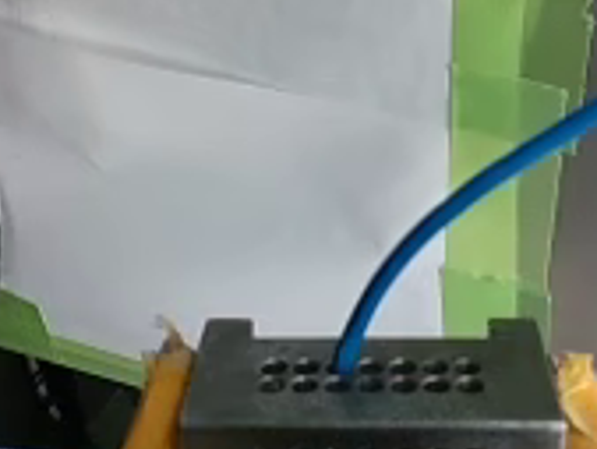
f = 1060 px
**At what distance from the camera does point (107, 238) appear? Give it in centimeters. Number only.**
51.7

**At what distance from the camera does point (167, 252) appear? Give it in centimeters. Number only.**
49.7

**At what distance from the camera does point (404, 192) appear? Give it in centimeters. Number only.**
38.9

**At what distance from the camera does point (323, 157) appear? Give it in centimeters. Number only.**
40.2

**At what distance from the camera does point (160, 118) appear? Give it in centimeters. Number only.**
44.4

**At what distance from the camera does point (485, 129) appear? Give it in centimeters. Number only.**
35.1

